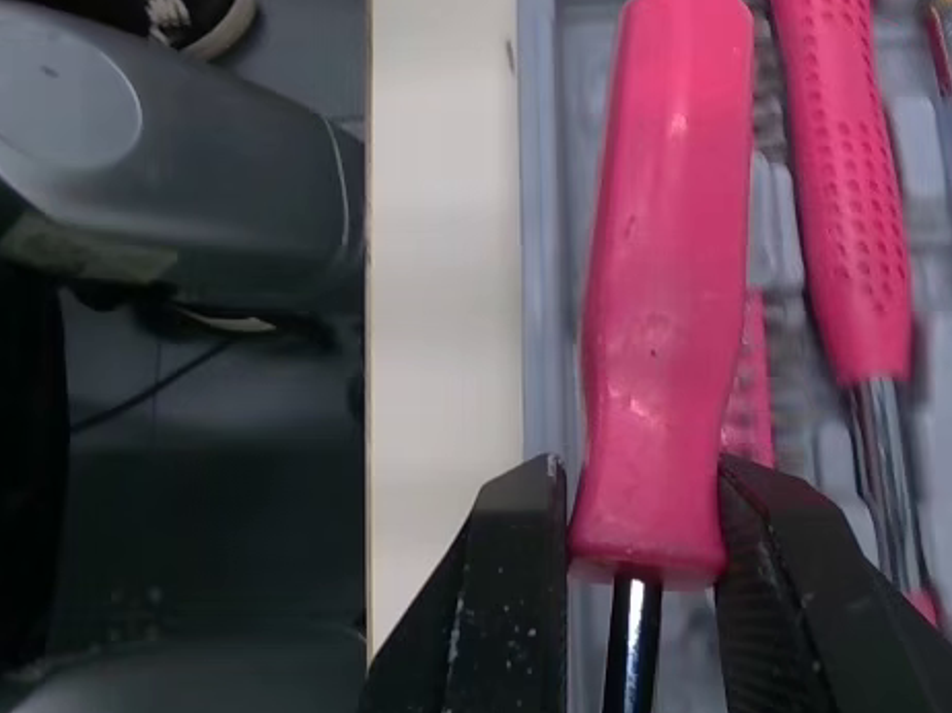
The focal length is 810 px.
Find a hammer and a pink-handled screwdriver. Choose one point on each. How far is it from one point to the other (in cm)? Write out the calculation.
Hammer: pixel (841, 186), depth ≈ 16.9 cm
Pink-handled screwdriver: pixel (654, 306), depth ≈ 9.7 cm
Offset across the image ≈ 5.9 cm
Depth offset = 16.9 - 9.7 = 7.2 cm
Straight-line distance = √(offset across the image² + depth offset²) = √(5.9² + 7.2²) = 9.3 cm
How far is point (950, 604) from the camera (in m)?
0.15
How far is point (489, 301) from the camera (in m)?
0.19
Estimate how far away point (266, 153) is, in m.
0.34
